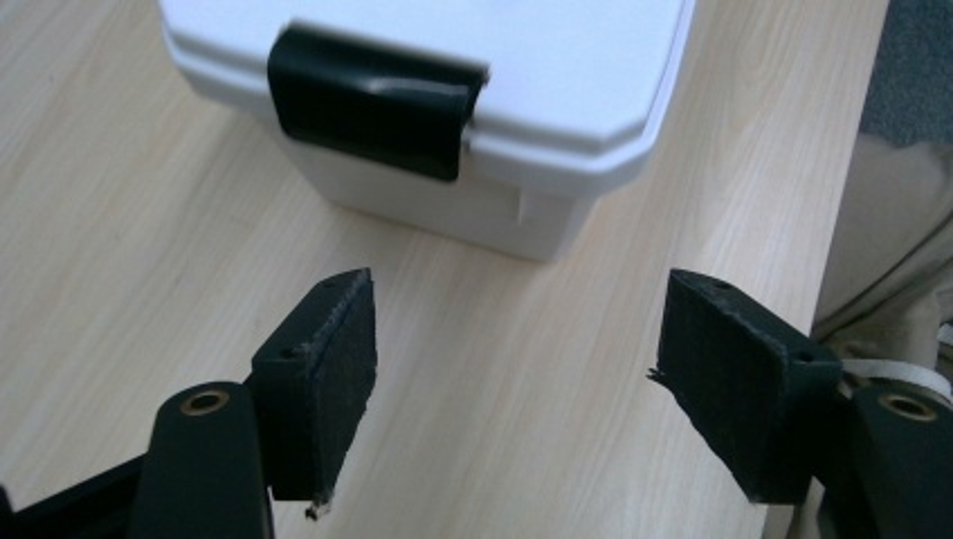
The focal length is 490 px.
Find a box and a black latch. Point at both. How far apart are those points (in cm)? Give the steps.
Box: pixel (461, 113), depth ≈ 14.6 cm
Black latch: pixel (376, 102), depth ≈ 15.1 cm
Gap in the image plane ≈ 2.7 cm
Depth gap = 15.1 - 14.6 = 0.5 cm
Total distance = √(gap in the image plane² + depth gap²) = √(2.7² + 0.5²) = 2.7 cm
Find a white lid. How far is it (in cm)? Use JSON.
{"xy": [581, 57], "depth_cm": 14.8}
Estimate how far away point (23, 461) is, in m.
0.263
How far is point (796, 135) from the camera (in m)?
0.301
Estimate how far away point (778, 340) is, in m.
0.072
